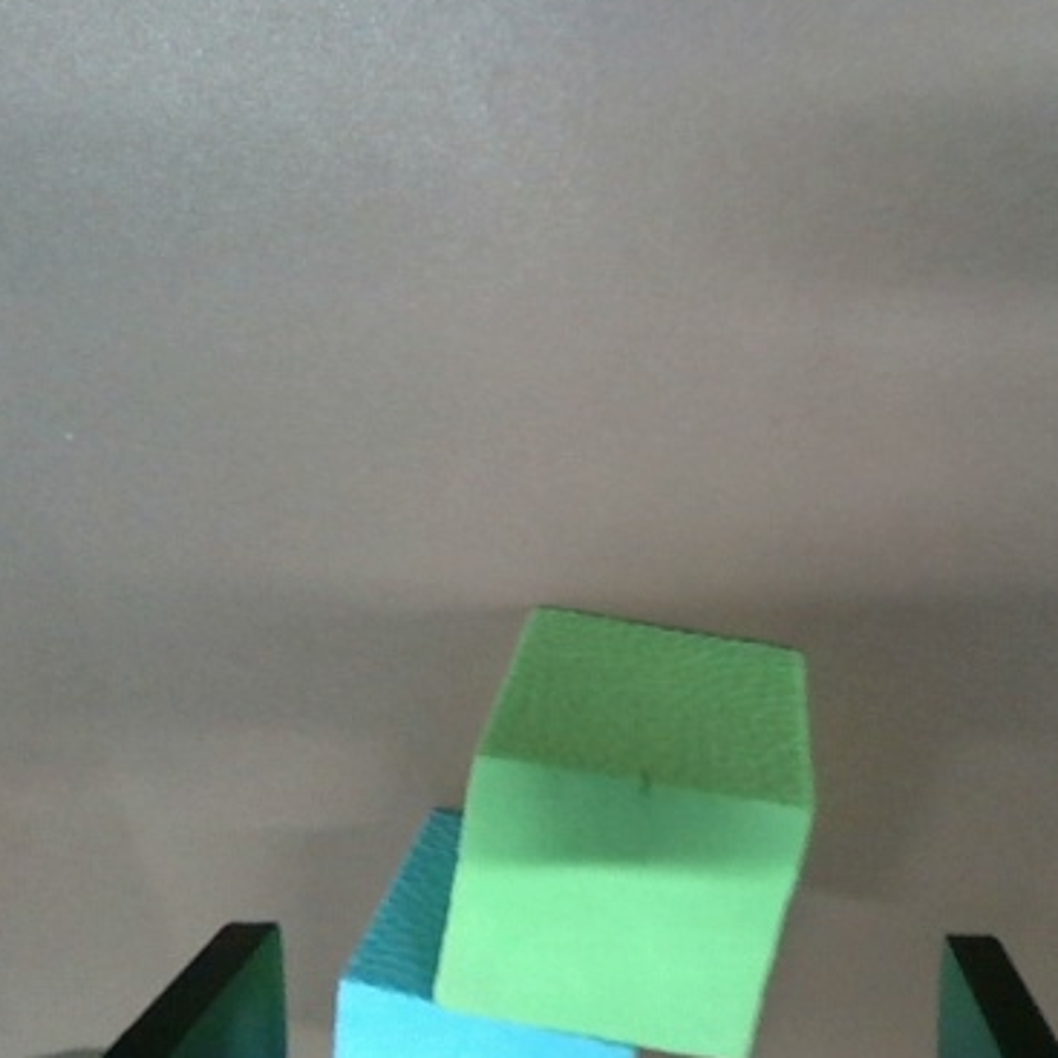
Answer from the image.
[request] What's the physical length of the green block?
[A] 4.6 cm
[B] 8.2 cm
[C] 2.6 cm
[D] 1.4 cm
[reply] [B] 8.2 cm
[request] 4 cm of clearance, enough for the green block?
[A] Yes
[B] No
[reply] [B] No
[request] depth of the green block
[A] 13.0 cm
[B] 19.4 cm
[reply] [B] 19.4 cm
